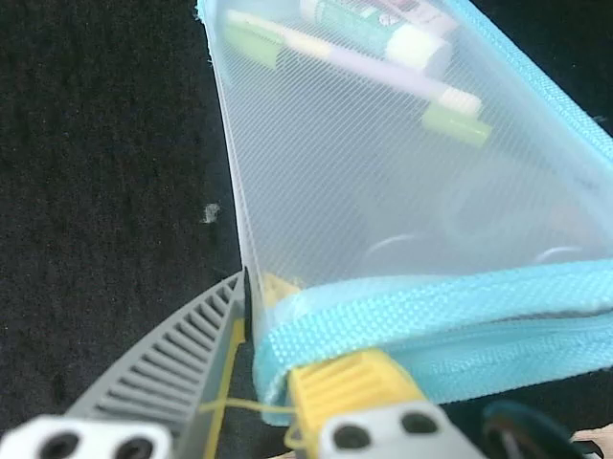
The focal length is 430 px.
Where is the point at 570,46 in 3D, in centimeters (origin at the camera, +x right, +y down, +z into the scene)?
(15.9, -11.3, 26.0)

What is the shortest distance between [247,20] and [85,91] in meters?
0.11

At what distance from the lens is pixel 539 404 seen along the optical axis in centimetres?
25.9

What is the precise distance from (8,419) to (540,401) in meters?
0.34

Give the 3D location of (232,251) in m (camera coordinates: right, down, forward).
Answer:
(-0.046, 0.011, 0.272)

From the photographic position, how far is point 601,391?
10.14 inches

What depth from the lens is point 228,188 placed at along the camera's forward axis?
272 mm

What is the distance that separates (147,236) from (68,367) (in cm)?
10.0

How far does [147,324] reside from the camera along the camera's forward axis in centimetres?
27.8

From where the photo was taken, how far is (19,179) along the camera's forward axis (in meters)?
0.28

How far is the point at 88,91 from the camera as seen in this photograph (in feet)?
0.91

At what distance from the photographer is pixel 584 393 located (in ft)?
0.85

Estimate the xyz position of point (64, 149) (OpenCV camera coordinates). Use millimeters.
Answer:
(-155, -54, 279)

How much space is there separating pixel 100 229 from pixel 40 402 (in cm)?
12.0

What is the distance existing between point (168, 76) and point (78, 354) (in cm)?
18.7

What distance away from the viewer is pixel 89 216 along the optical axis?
27.9 cm

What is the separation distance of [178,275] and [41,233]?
9.4 centimetres

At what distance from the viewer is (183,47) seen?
0.27m
